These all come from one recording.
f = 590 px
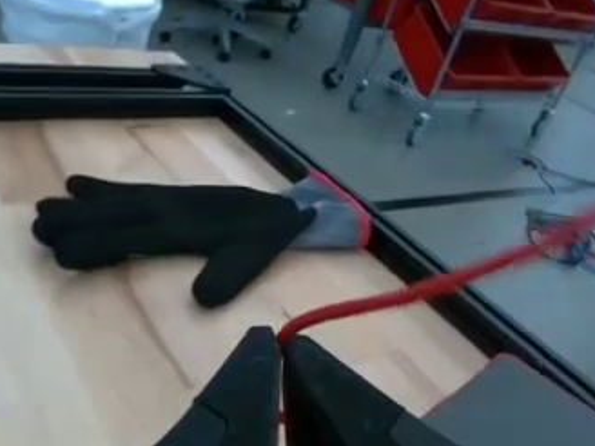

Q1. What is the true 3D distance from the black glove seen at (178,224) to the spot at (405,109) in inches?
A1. 125.7 in

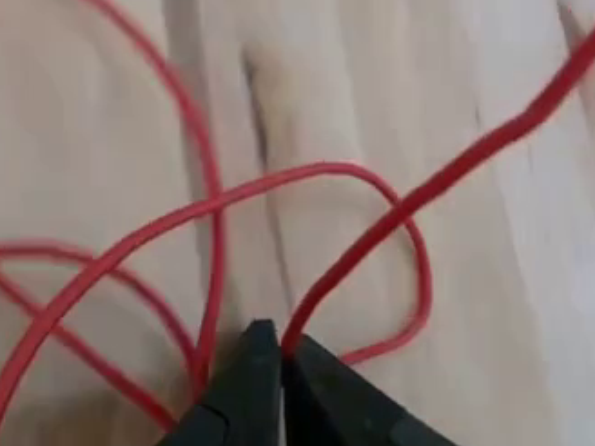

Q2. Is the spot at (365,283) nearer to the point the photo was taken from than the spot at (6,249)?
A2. no

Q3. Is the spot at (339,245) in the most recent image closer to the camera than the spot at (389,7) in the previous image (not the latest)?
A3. yes

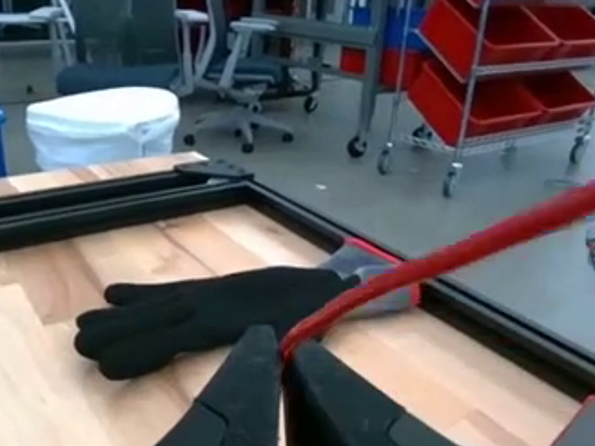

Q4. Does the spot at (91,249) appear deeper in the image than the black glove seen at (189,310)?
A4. yes

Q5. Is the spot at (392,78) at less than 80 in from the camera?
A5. no

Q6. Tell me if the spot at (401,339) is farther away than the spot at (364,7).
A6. no

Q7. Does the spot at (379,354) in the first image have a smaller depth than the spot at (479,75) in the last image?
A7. yes

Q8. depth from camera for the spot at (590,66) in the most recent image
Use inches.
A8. 134.9 in

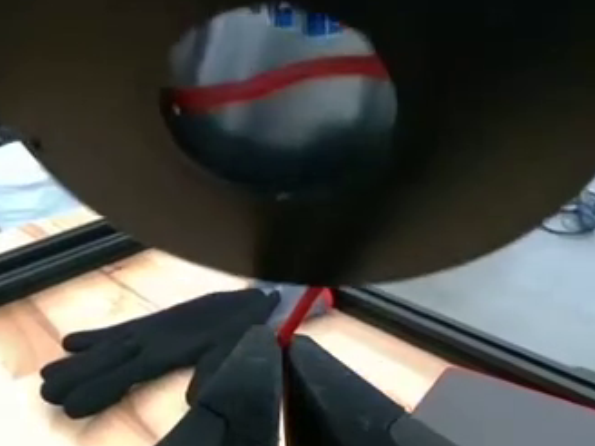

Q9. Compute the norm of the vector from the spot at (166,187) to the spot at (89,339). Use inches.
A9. 15.1 in

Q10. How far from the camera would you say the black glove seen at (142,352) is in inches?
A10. 15.6 in

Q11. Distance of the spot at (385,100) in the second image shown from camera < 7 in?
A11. yes

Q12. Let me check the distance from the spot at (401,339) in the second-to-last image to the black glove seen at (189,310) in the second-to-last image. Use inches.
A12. 5.2 in

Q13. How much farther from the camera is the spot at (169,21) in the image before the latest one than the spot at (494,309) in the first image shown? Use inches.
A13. 92.8 in

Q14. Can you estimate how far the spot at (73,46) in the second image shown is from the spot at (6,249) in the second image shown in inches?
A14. 1.6 in

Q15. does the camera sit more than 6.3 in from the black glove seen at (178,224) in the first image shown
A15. yes

